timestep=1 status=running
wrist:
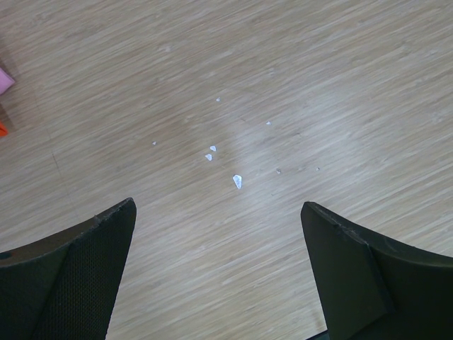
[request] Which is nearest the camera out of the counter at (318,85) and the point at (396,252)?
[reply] The point at (396,252).
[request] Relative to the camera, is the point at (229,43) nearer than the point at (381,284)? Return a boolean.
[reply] False
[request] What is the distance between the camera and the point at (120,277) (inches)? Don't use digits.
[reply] Five inches.
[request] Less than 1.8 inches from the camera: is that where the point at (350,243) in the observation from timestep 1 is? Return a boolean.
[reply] False
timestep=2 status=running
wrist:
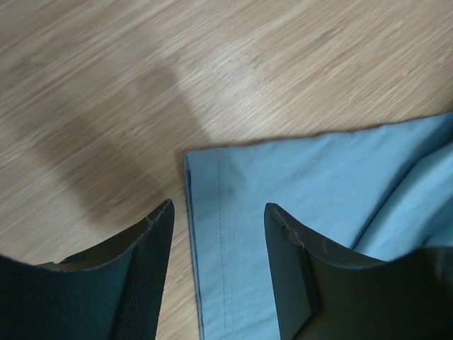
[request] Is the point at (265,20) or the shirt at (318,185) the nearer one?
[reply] The point at (265,20).
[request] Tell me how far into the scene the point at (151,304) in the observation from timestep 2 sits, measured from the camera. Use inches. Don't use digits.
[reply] Four inches.
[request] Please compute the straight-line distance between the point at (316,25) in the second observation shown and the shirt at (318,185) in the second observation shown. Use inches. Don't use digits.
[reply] Four inches.
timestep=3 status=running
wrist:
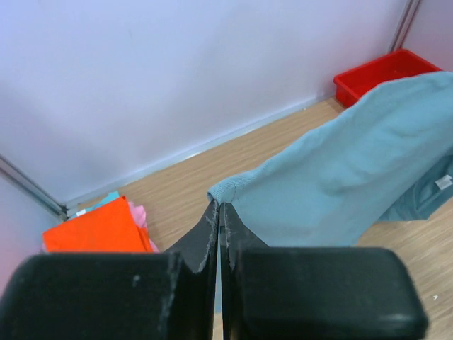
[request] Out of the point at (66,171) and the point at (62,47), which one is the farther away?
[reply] The point at (66,171).
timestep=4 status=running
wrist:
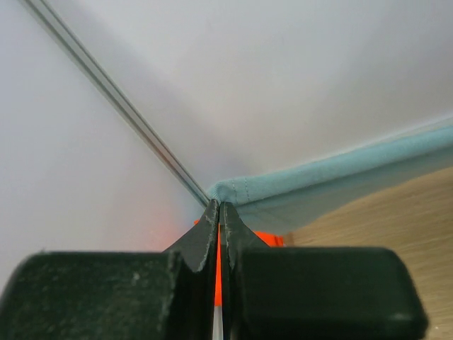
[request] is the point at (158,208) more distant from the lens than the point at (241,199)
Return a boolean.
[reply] True
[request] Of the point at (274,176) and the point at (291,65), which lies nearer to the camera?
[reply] The point at (274,176).
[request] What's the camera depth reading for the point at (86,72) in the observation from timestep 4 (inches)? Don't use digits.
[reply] Twenty-three inches.
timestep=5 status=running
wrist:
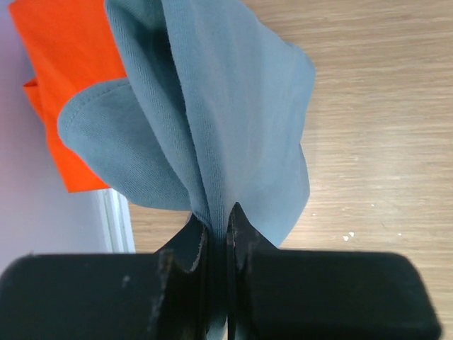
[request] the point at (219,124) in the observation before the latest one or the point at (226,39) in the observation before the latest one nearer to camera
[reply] The point at (226,39) in the observation before the latest one.
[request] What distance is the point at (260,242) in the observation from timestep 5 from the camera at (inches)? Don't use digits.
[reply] Four inches.
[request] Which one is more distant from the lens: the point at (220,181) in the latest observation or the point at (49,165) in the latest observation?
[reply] The point at (49,165) in the latest observation.
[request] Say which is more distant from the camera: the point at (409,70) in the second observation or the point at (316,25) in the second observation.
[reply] The point at (409,70) in the second observation.
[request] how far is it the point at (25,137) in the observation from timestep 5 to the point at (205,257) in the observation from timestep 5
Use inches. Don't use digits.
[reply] Fourteen inches.
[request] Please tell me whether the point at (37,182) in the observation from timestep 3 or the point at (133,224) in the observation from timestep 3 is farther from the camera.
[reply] The point at (37,182) in the observation from timestep 3.
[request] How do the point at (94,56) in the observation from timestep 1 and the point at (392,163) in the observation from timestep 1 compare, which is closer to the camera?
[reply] The point at (94,56) in the observation from timestep 1.
